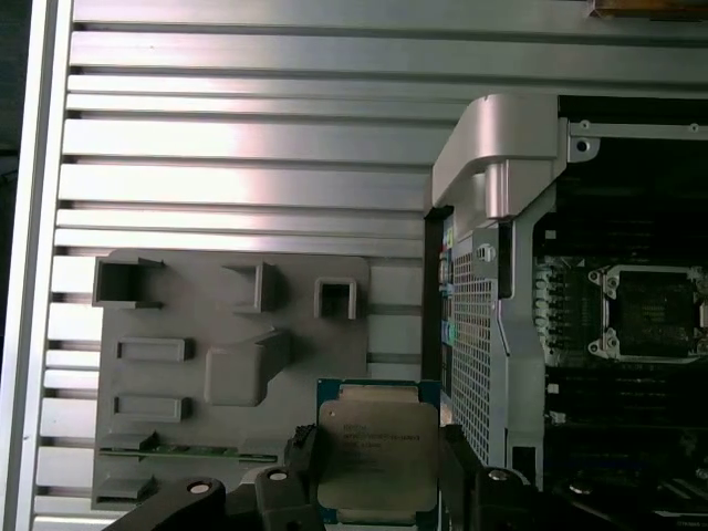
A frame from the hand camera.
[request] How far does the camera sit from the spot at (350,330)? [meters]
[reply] 0.358
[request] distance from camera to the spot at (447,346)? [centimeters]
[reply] 32.1
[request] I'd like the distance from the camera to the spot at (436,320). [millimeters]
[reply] 344
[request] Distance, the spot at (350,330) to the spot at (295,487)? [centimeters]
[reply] 25.4
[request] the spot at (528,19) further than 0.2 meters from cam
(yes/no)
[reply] Yes
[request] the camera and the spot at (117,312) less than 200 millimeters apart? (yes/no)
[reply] No
